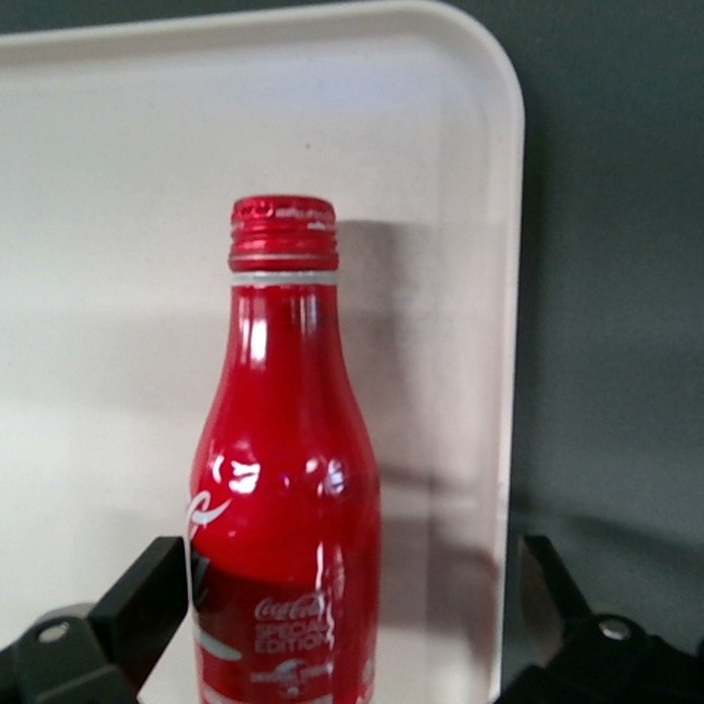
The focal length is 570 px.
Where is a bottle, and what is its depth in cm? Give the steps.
Position in the image: (285, 528)
Edge pixels: (198, 449), (370, 449)
Size in pixels = 370 − 198 = 172 px
Physical size ≈ 4.3 cm
Depth = focal length × physical size / size in pixels = 570 × 4.3 / 172 = 14.2 cm
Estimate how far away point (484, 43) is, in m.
0.157
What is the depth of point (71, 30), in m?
0.192
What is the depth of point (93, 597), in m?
0.209
